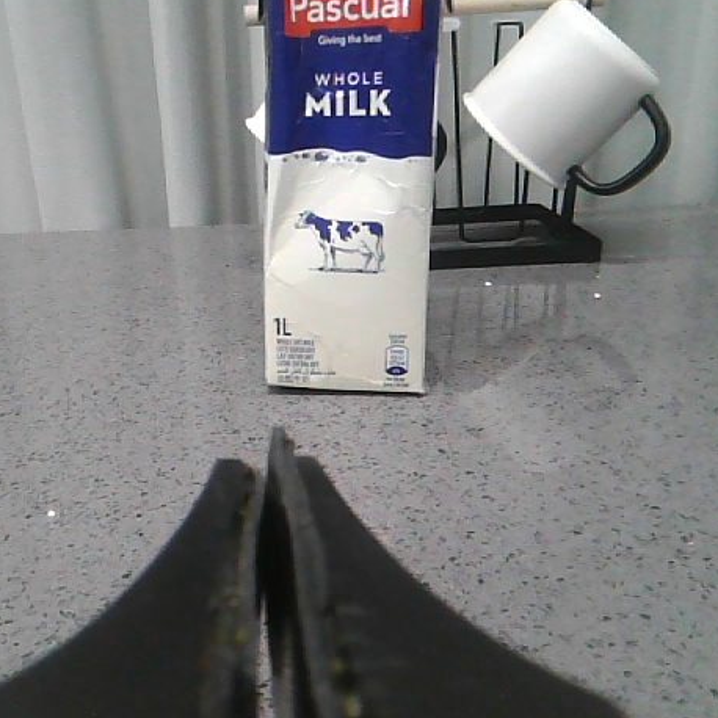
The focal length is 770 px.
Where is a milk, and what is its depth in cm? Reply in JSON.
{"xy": [351, 58], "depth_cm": 31.3}
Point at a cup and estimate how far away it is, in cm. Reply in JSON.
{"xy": [568, 85], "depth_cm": 47.6}
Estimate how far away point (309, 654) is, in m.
0.066
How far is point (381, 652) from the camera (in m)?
0.063
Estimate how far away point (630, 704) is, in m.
0.198
